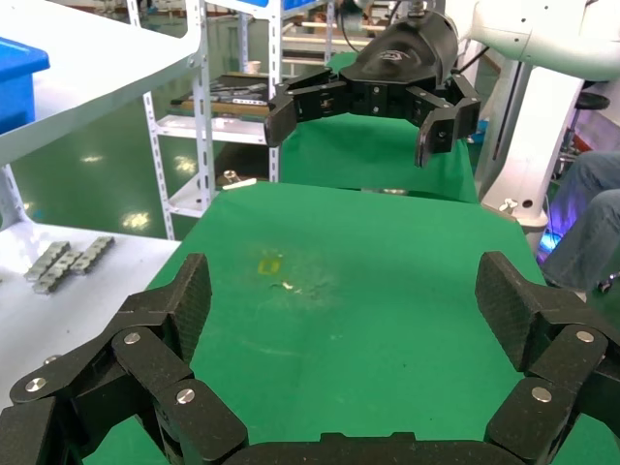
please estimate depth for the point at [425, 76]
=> I'd estimate 33.9 centimeters.
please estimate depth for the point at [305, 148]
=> I'd estimate 121.5 centimeters.
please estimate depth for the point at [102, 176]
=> I'd estimate 229.5 centimeters.
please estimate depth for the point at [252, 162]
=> I'd estimate 215.9 centimeters.
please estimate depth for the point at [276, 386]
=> I'd estimate 45.3 centimeters.
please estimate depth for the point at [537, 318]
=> I'd estimate 11.7 centimeters.
